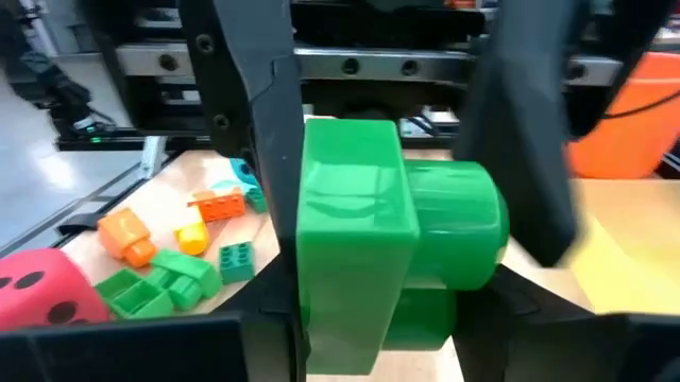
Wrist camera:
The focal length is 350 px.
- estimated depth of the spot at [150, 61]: 113 millimetres
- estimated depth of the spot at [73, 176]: 2463 millimetres
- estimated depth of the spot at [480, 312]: 75 millimetres
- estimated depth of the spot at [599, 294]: 264 millimetres
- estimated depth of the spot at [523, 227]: 75 millimetres
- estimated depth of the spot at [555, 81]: 92 millimetres
